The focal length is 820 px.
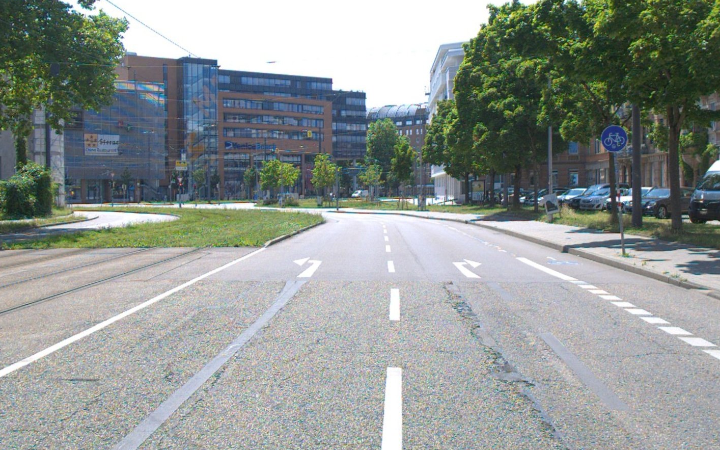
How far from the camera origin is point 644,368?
724 centimetres

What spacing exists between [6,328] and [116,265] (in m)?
8.36

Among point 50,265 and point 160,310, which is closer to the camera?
point 160,310

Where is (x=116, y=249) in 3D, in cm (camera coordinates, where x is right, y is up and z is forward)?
(-659, -63, 2229)

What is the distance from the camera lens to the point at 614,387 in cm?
650

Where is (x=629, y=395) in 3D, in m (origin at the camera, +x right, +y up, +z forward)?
(2.03, -1.23, 6.26)

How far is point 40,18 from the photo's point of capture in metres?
34.1

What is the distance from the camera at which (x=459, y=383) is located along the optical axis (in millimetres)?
6528

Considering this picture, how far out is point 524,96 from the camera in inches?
1842

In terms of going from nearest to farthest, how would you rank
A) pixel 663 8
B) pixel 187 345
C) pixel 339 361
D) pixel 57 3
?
pixel 339 361, pixel 187 345, pixel 663 8, pixel 57 3

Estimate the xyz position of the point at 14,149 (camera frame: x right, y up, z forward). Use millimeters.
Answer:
(-25249, 5265, 59795)

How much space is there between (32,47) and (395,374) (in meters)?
28.8

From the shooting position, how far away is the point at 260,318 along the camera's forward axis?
9.95 metres

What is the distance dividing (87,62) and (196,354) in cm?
2905

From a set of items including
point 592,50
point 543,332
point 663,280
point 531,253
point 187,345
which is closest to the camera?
point 187,345

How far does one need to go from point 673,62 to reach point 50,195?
41014 millimetres

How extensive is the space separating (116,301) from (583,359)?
6.68 m

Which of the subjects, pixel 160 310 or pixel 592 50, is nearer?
pixel 160 310

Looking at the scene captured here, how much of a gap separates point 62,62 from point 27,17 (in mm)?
2453

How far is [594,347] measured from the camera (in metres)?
8.14

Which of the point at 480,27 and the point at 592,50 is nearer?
the point at 592,50

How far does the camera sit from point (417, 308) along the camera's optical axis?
10833 mm

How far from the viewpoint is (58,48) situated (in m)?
33.1
